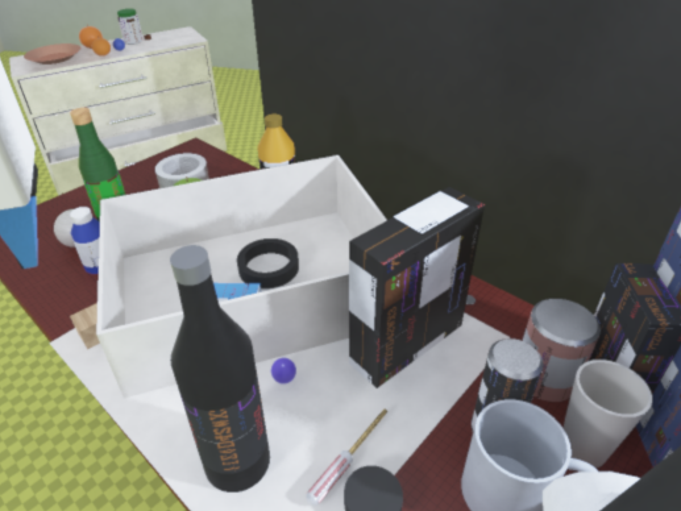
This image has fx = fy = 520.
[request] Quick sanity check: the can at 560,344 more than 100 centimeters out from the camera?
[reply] No.
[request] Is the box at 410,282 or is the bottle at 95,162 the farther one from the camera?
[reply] The bottle.
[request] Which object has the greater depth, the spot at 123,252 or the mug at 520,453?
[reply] The spot at 123,252.
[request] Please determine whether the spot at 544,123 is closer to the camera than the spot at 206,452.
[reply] No.
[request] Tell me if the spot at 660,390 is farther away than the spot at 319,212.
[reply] No.
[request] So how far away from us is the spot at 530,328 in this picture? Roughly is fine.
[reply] 63 centimeters.
